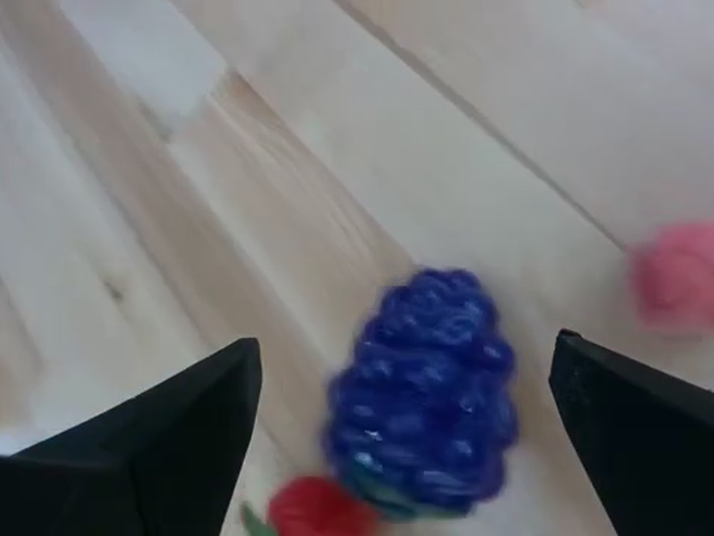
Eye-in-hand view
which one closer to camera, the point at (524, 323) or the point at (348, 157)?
point at (524, 323)
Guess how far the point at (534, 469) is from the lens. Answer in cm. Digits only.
13.2
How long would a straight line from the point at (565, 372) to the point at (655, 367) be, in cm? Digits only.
4.2
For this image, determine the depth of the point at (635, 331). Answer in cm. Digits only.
12.6
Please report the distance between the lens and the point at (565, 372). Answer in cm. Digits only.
9.9
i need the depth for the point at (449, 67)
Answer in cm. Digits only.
15.7
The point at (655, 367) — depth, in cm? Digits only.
12.4
